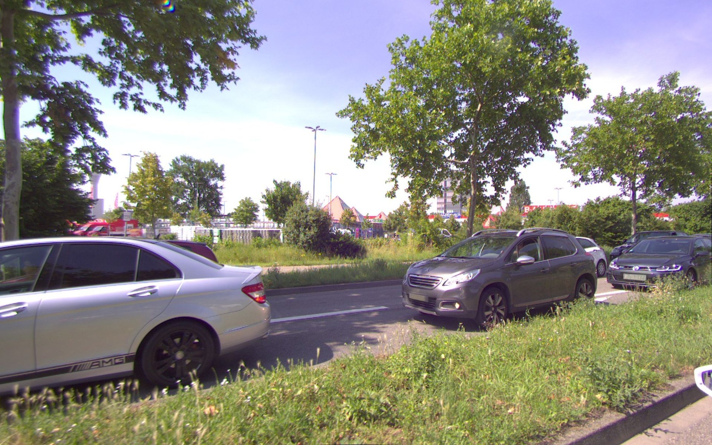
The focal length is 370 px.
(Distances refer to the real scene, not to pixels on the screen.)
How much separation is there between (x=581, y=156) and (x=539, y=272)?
19668 millimetres

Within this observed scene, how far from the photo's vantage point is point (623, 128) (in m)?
20.6

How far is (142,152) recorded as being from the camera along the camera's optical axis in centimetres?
2327

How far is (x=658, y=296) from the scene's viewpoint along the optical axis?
246 inches

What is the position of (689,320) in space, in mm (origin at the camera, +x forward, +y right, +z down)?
(5012, 4535, 1261)

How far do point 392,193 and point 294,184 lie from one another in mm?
27314

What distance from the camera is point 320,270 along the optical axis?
39.2 ft

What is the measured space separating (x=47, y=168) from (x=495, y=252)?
18.4 metres

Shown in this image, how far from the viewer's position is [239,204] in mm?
65972

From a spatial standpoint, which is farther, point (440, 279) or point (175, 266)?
point (440, 279)

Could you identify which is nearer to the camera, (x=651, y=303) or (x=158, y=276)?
(x=158, y=276)

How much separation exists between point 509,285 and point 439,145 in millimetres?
8424

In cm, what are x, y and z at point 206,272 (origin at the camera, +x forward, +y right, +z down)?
(374, -156, 47)

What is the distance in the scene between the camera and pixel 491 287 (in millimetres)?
5649

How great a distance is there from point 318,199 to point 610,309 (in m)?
17.1

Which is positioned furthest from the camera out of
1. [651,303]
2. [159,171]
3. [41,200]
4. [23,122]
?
[159,171]

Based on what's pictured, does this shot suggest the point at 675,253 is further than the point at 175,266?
Yes

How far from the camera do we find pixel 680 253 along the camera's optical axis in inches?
372

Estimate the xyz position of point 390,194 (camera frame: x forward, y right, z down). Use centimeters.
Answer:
(1493, 131, -122)

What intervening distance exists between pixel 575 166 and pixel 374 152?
15494 mm

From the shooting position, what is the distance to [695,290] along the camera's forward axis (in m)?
6.64

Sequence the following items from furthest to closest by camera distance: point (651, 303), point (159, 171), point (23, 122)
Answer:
point (159, 171) → point (23, 122) → point (651, 303)

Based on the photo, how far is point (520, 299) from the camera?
20.3ft
